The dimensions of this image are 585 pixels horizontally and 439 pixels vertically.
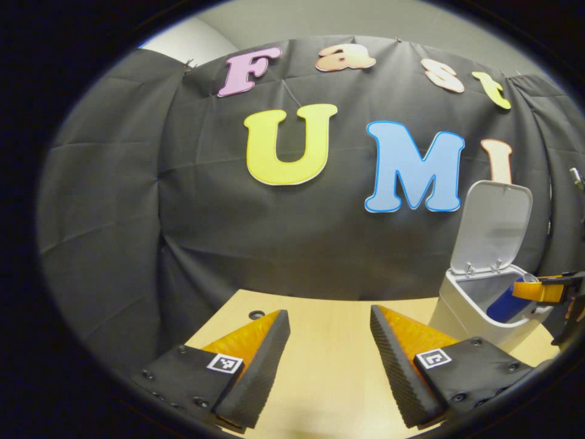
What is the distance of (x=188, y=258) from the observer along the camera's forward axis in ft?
2.734

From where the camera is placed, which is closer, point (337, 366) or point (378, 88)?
point (337, 366)

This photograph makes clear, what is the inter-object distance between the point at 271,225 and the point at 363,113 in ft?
1.841

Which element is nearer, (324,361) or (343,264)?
(324,361)

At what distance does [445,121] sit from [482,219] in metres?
0.517

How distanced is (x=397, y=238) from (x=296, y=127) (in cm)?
56.5

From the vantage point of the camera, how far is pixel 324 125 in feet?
1.974

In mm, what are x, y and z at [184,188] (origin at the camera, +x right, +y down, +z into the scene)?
(-498, -162, 784)

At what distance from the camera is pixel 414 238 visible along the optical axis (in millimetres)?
569

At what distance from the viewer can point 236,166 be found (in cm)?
70.2

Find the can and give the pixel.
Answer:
(505, 302)

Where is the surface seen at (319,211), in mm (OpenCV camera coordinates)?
(88, -29, 644)

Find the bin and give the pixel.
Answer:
(459, 305)

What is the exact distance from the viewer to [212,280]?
817 millimetres

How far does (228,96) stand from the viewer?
685 mm

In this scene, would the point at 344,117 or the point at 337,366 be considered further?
the point at 344,117

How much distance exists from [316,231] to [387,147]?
40.8cm

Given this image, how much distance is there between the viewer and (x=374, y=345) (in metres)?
0.420

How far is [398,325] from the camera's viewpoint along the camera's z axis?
0.090 m
